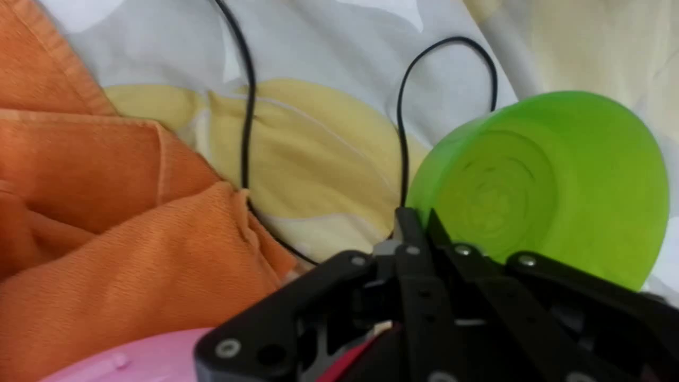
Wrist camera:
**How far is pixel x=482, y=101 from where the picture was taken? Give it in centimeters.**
32.6 cm

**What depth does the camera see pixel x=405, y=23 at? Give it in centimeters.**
30.1 cm

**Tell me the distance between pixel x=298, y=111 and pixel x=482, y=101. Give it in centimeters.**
15.4 cm

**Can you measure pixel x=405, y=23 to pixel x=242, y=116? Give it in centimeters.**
14.4 cm

